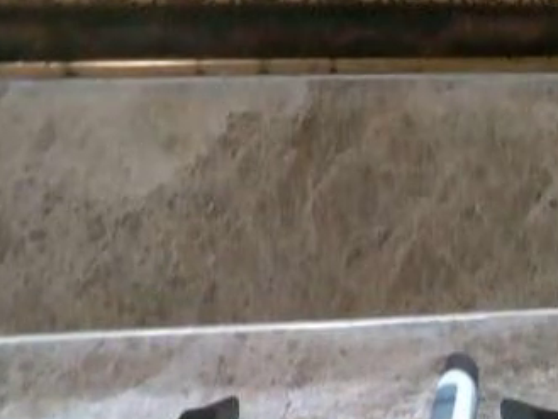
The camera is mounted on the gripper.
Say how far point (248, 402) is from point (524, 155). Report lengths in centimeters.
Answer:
19.8cm
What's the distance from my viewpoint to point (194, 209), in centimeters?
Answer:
33.6cm
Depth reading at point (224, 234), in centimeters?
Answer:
33.9cm
